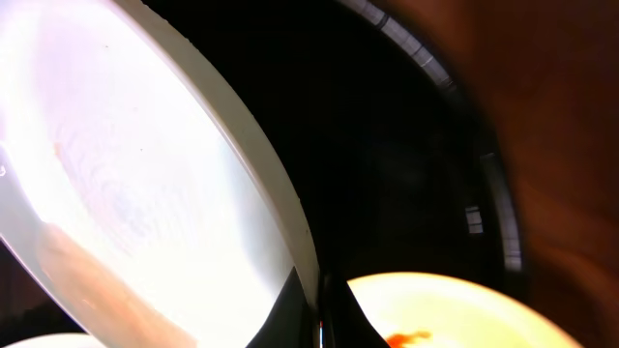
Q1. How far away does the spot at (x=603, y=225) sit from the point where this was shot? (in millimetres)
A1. 169 mm

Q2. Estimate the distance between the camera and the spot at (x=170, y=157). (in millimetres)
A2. 103 mm

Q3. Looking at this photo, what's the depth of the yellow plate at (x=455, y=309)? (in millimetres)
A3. 157 mm

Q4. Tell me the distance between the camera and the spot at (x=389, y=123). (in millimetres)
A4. 170 mm

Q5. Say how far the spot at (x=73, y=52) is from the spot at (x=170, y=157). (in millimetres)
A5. 46 mm

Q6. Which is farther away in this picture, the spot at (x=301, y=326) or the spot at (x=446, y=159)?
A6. The spot at (x=446, y=159)

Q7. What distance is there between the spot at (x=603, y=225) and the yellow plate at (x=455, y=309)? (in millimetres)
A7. 96 mm

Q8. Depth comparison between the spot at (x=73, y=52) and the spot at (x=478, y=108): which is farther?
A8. The spot at (x=478, y=108)

